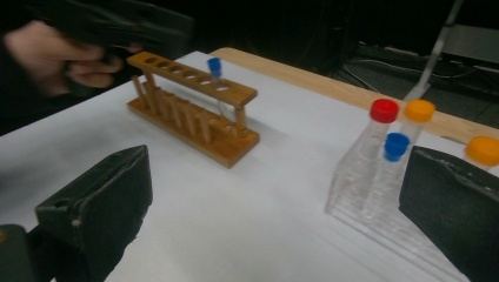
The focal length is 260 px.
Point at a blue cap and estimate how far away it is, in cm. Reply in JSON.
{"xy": [397, 141], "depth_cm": 18.9}
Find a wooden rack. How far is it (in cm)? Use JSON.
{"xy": [220, 136], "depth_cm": 36.3}
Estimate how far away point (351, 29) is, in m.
1.617
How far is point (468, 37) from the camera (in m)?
1.300
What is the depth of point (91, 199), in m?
0.059
